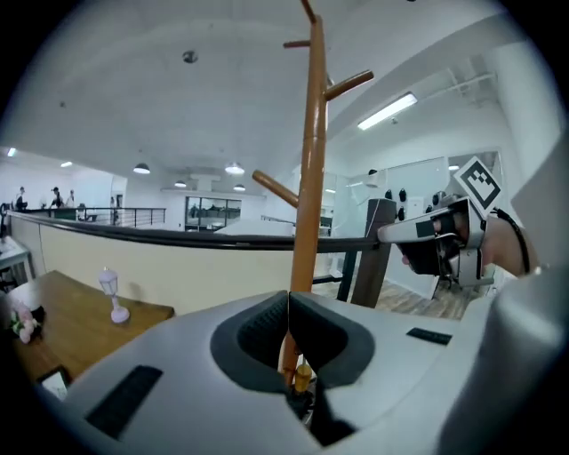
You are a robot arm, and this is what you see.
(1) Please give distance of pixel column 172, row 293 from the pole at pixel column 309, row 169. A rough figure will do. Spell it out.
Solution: Two feet.
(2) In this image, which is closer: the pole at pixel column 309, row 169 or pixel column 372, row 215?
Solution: The pole at pixel column 309, row 169.
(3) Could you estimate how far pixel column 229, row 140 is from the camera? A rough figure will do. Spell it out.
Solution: Twelve feet.
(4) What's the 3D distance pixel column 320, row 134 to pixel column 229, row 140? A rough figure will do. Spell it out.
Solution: Fifteen feet.
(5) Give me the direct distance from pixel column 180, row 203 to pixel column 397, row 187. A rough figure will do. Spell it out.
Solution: Twenty-four feet.
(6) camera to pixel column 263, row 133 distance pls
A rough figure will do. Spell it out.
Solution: Eleven feet.
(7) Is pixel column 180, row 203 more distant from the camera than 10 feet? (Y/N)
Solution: Y.
